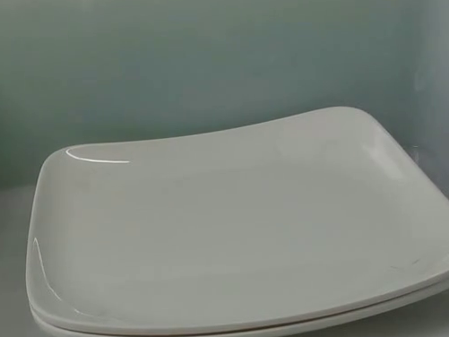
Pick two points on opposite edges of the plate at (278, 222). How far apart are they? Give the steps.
Actual size ~ 23.4 cm
Edge pixels: (27, 258), (443, 196)
Size in the image = sqrt((443 - 27)**2 + (258 - 196)**2) = 421 px
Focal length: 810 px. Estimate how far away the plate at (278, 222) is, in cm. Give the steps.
Depth = focal length * actual size / size in the image = 810 * 23.4 / 421 = 45.0 cm
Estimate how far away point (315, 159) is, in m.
0.55
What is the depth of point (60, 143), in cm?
59.1
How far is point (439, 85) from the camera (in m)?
0.53
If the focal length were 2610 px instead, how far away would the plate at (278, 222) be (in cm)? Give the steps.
Depth = focal length * actual size / size in the image = 2610 * 23.4 / 421 = 145.1 cm
